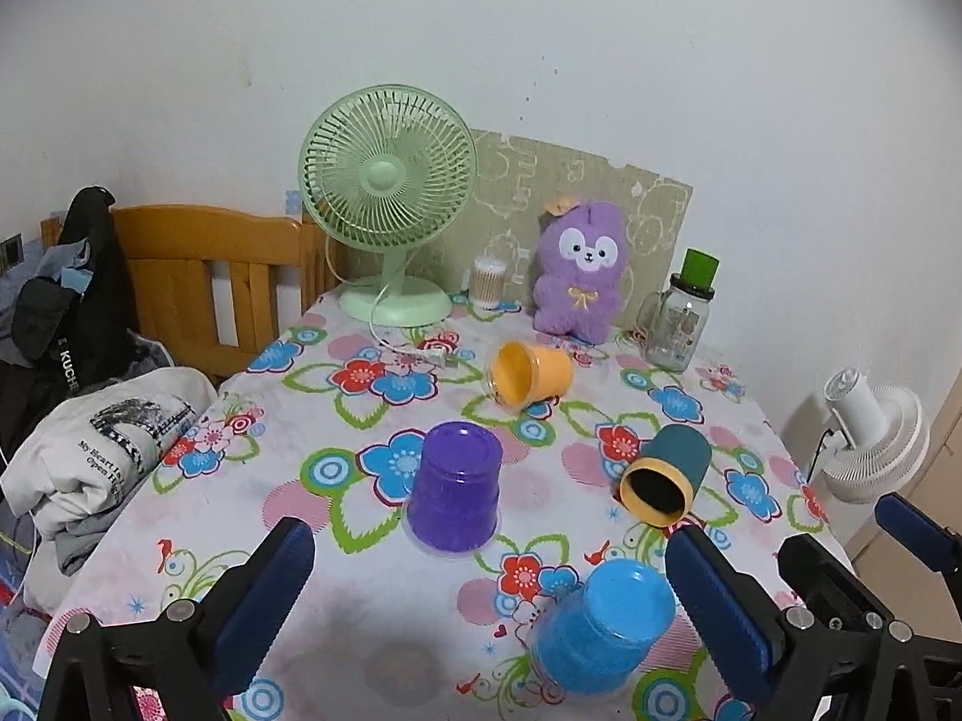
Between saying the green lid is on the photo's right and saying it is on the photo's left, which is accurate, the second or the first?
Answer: the first
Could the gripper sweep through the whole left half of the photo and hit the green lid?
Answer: no
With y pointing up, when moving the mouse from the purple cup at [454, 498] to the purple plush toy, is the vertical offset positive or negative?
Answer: positive
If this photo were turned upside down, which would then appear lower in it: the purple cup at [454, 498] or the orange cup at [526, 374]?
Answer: the orange cup
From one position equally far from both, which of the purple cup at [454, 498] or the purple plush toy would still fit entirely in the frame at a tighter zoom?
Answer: the purple cup
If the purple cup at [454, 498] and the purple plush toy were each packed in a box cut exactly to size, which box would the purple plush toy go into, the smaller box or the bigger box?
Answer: the bigger box
